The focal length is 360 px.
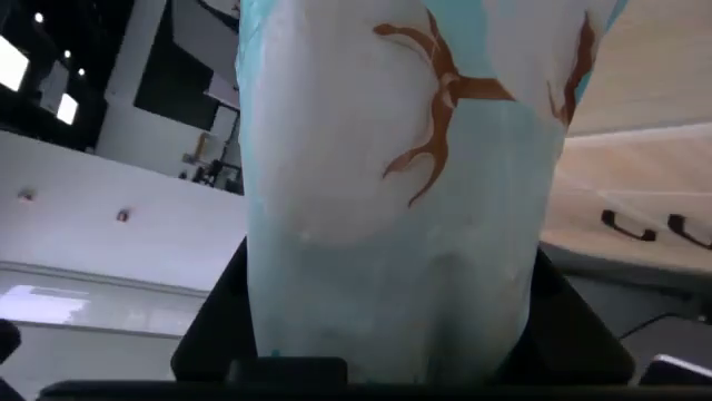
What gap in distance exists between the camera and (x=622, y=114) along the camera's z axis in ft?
0.796

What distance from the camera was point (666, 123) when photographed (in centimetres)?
21.9

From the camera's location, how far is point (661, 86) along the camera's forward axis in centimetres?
22.6

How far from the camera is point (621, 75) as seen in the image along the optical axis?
0.249 metres

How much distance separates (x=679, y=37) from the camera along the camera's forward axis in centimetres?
22.4

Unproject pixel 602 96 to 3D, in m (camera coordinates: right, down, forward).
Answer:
(0.176, -0.075, 0.257)

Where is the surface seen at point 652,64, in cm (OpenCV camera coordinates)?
(19.2, -8.9, 23.3)

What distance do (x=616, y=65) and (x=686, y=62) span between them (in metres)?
0.040

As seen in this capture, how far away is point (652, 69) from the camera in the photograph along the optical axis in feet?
0.763

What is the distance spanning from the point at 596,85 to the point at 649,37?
0.126 feet

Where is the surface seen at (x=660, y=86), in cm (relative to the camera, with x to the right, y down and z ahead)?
(19.1, -7.2, 22.7)

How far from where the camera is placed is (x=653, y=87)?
230 millimetres

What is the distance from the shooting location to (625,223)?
0.465 metres

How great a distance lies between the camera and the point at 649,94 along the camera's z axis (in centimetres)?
23.1
